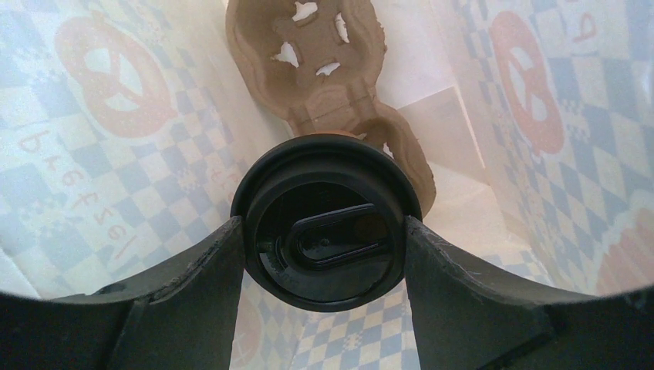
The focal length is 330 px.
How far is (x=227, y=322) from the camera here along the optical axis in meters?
0.118

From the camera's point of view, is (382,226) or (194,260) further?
(382,226)

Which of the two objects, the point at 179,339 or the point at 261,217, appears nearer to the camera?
the point at 179,339

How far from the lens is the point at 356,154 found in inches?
5.64

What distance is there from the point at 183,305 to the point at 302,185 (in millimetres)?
71

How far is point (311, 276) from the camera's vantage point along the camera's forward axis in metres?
0.148

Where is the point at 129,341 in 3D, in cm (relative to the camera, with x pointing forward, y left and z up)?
(6.0, 3.7, -2.8)

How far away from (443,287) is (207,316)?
0.070 metres

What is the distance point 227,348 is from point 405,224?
0.084m

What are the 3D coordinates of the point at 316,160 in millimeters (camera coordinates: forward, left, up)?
(139, 5, 11)

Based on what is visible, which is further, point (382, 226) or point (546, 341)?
point (382, 226)

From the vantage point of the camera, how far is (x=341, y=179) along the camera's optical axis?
0.134m

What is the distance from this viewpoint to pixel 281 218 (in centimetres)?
14.4

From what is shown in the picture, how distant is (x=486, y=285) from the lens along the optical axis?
7.6 centimetres

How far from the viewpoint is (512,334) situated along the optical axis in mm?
60

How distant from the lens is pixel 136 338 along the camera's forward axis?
0.062 meters

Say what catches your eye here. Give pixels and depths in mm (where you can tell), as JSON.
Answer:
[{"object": "takeout coffee", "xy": [324, 166], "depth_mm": 136}, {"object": "brown pulp cup carrier", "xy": [324, 46]}, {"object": "blue-checked paper bag", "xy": [100, 139]}]

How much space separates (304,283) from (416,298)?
0.166 ft
